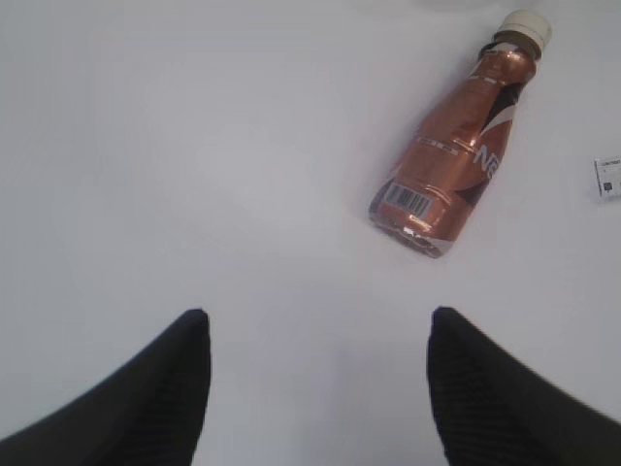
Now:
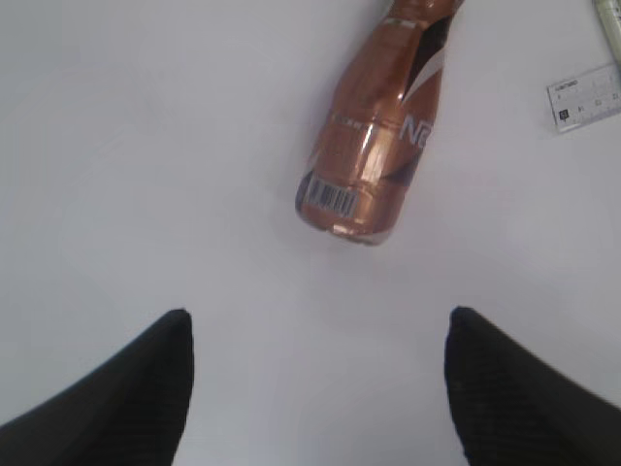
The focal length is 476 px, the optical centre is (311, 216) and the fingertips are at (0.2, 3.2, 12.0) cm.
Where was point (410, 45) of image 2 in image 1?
[491, 94]
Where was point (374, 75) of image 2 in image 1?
[458, 110]
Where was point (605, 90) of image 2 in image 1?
out of view
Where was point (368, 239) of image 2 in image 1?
[434, 243]
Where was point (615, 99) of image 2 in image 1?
out of view
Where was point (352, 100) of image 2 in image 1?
[437, 127]
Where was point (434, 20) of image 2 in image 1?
[510, 82]
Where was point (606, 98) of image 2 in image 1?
out of view
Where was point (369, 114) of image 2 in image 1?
[451, 137]
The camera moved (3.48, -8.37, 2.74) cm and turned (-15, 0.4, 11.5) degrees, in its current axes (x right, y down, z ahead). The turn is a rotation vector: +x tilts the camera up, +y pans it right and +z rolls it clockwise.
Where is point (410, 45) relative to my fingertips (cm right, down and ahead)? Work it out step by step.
Match in image 1: (491, 94)
Lens distortion: small
Corrected for the turn = (491, 94) rotated by (15, -0.4, -11.5) degrees = (464, -90)
Disparity in y = -90 - 45 = -135 px
Pixels from centre = -90 - 216 = -306 px
Depth = (focal length * move down - pixels from centre * move ahead) / disparity = (476 * (-8.37) - (-306) * 2.74) / (-135) = (-3984.12 - (-838.44)) / (-135) = -3145.68 / (-135) = 23.3 cm
Right of the camera = (x - centre x) * depth / focal length = (410 - 311) * 23.3 / 476 = 4.8 cm
Down from the camera = (y - centre y) * depth / focal length = (45 - 216) * 23.3 / 476 = -8.4 cm
From the fingertips = (right, down, depth) - fingertips = (4.8, -8.4, 23.3) - (0.2, 3.2, 12.0) = (4.6, -11.6, 11.3) cm
If I closed now, would that point be between the fingertips? no
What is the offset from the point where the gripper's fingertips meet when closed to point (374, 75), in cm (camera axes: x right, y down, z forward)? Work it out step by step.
Match in image 1: (458, 110)
Lens distortion: small
Corrected for the turn = (458, 110) rotated by (15, -0.4, -11.5) degrees = (430, -63)
Disparity in y = -63 - 75 = -138 px
Pixels from centre = -63 - 216 = -279 px
Depth = (focal length * move down - pixels from centre * move ahead) / disparity = (476 * (-8.37) - (-279) * 2.74) / (-138) = (-3984.12 - (-764.46)) / (-138) = -3219.66 / (-138) = 23.3 cm
Right of the camera = (x - centre x) * depth / focal length = (374 - 311) * 23.3 / 476 = 3.1 cm
Down from the camera = (y - centre y) * depth / focal length = (75 - 216) * 23.3 / 476 = -6.9 cm
From the fingertips = (right, down, depth) - fingertips = (3.1, -6.9, 23.3) - (0.2, 3.2, 12.0) = (2.9, -10.1, 11.3) cm
If I closed now, would that point be between the fingertips? no
